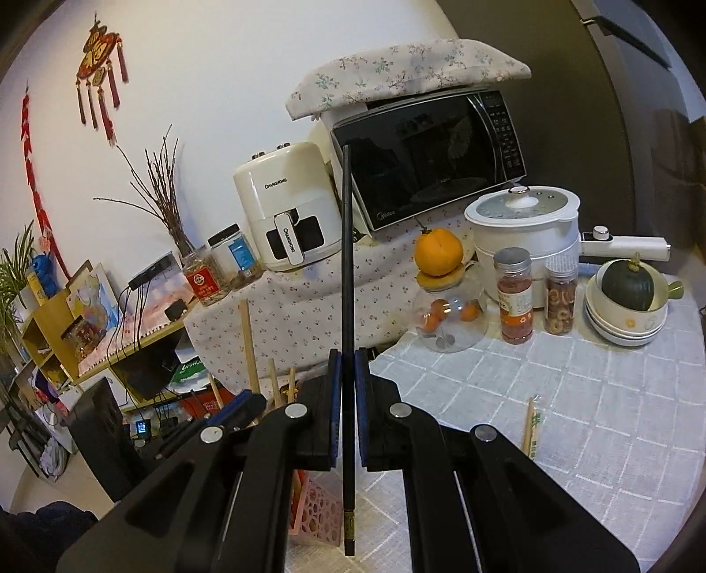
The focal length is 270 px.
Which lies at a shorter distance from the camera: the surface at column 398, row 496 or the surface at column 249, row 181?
the surface at column 398, row 496
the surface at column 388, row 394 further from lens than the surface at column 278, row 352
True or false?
false
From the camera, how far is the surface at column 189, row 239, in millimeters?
around 847 millimeters
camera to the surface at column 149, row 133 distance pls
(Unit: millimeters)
around 657 millimeters
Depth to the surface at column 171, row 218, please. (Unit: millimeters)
around 745 millimeters
